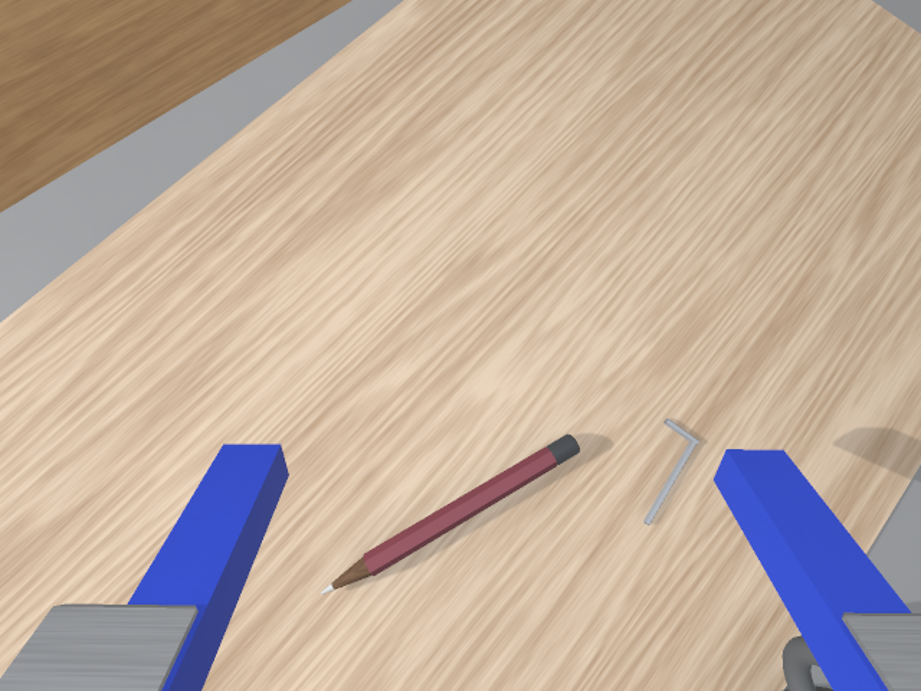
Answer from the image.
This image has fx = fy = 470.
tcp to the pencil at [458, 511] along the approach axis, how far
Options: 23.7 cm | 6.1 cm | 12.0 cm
6.1 cm

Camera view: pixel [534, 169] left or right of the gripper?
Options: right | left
right

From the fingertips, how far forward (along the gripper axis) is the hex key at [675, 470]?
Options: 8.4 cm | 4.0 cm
8.4 cm

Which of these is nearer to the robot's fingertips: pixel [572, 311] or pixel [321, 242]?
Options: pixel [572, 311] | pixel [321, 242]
pixel [572, 311]

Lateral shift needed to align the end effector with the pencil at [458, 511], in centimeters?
1.1 cm left

